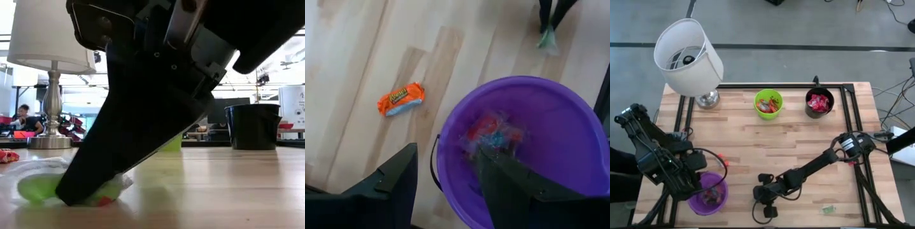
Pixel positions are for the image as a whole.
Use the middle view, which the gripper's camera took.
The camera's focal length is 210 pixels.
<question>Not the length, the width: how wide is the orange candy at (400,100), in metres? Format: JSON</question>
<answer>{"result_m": 0.037}</answer>
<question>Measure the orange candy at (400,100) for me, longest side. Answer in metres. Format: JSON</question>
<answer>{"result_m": 0.082}</answer>
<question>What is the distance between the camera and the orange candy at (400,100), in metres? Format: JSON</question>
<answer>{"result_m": 0.329}</answer>
